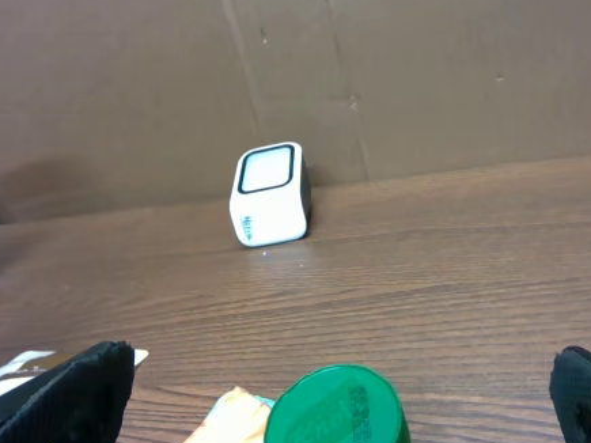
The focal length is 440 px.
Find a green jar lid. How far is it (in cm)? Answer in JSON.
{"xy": [337, 412], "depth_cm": 20.4}
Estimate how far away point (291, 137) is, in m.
0.656
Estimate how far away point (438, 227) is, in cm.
48.7
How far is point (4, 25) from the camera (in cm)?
68.4
